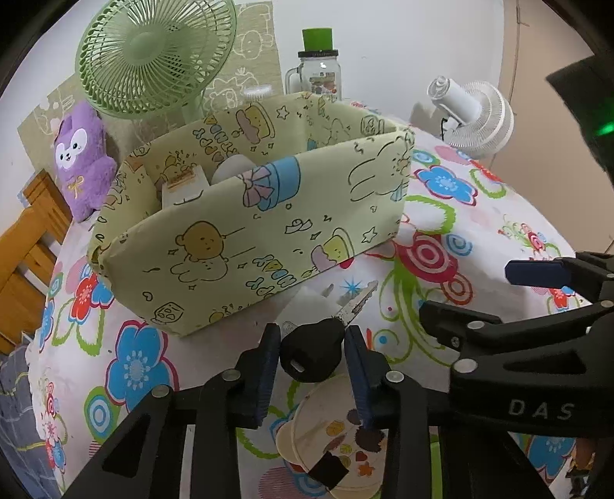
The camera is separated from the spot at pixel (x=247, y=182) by 0.095 meters.
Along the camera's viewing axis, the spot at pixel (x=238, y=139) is 0.214 meters out.
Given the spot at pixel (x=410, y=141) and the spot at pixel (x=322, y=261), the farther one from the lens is the spot at pixel (x=322, y=261).
